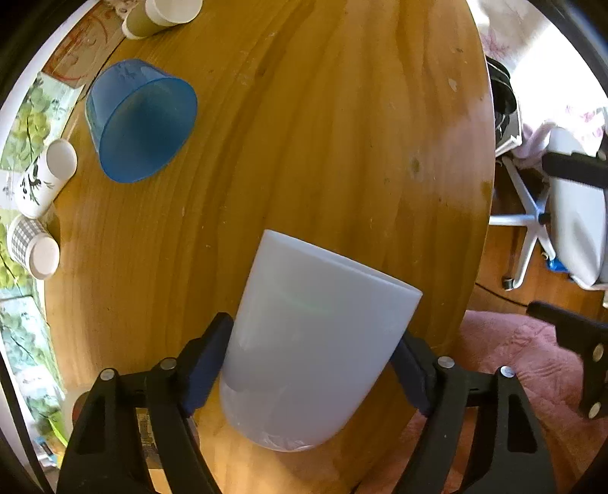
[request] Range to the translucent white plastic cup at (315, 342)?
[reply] About 6.9 centimetres from the camera.
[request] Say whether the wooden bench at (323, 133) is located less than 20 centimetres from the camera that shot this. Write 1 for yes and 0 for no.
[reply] 1
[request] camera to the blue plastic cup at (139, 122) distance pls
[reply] Depth: 8.8 centimetres.
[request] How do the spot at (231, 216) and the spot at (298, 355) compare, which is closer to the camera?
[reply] The spot at (298, 355).
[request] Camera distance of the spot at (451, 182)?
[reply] It's about 10.9 centimetres away.
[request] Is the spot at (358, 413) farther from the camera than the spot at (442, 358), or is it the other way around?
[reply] That's the spot at (358, 413).
